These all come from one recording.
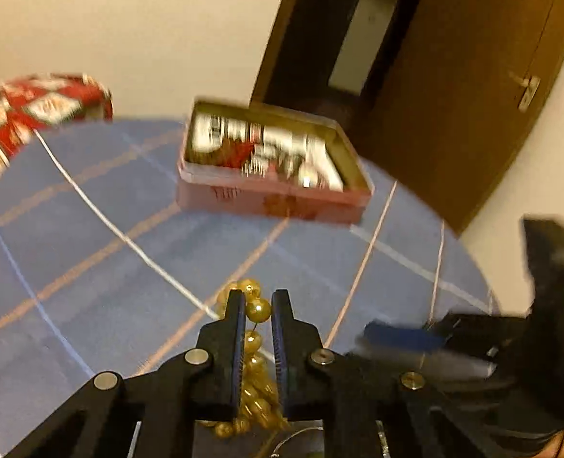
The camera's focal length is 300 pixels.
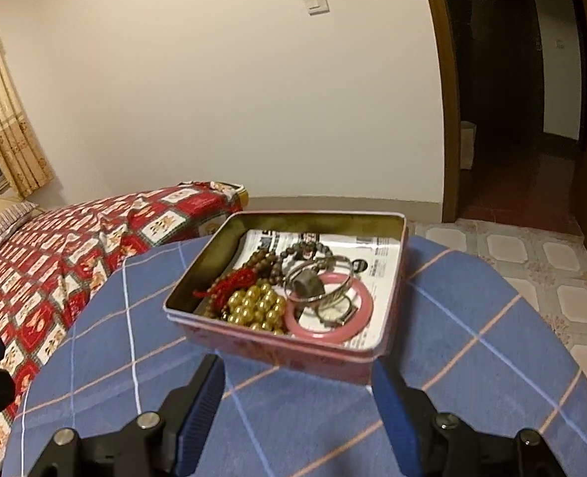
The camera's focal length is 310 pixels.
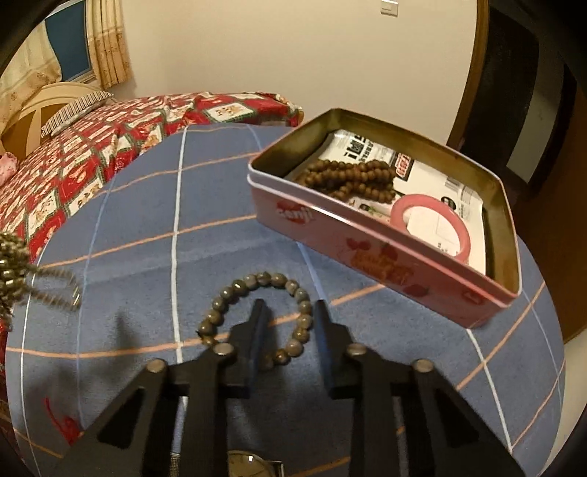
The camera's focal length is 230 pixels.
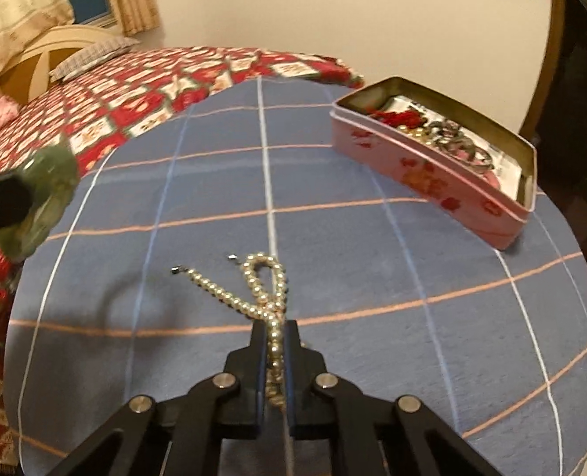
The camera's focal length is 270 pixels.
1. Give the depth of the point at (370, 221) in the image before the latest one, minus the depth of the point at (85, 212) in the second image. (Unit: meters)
-0.720m.
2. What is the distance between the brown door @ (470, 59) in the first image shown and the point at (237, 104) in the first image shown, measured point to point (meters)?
1.243m.
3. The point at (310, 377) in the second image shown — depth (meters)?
0.214m.
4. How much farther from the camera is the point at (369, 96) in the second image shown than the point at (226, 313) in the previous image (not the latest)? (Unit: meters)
1.016m.
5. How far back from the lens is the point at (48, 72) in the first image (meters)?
0.948m.
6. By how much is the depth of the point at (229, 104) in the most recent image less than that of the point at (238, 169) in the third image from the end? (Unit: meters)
1.301m.
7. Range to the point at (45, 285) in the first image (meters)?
0.157m.
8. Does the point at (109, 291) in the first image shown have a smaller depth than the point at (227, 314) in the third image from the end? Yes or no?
Yes.
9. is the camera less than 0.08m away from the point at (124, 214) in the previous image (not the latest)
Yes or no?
No.
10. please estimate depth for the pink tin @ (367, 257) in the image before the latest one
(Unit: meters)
0.127m.
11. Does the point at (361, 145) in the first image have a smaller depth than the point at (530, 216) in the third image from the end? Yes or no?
No.
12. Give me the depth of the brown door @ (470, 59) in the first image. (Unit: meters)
0.960m.
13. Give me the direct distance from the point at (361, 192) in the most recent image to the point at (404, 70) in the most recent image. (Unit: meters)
1.300m.
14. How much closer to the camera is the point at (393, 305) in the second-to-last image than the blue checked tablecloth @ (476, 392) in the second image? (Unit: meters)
0.035m.
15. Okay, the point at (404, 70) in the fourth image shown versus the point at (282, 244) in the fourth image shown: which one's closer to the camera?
The point at (282, 244) in the fourth image shown.
